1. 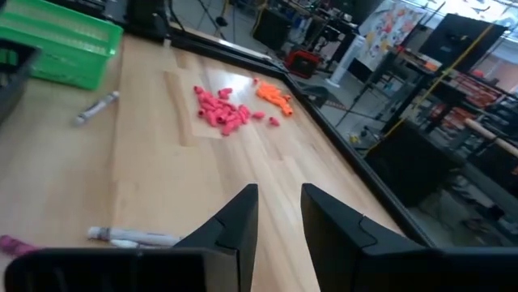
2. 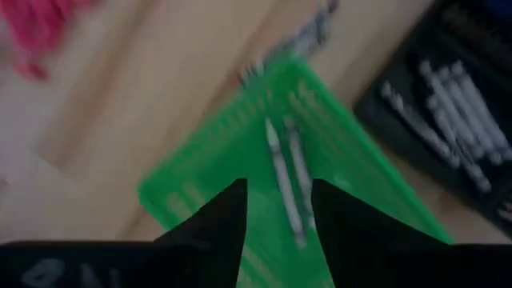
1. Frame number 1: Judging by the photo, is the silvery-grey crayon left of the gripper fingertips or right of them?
Left
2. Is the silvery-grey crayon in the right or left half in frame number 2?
Right
